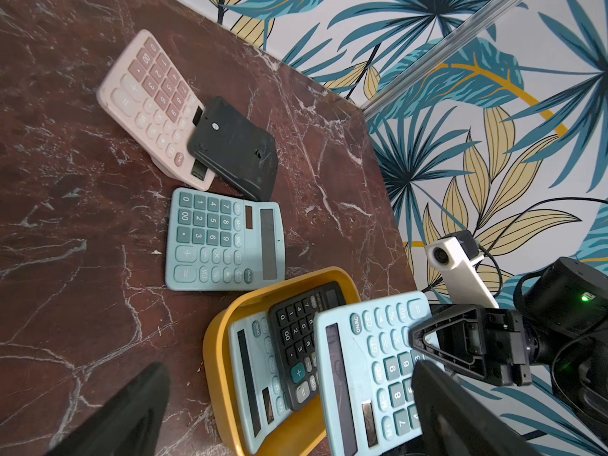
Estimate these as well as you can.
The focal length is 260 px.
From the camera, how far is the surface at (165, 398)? about 92 millimeters
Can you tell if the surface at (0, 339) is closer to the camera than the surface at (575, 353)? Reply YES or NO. YES
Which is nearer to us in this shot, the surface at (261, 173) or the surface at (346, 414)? the surface at (346, 414)
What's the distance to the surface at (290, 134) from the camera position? about 527 millimeters
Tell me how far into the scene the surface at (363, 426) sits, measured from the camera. about 220 millimeters
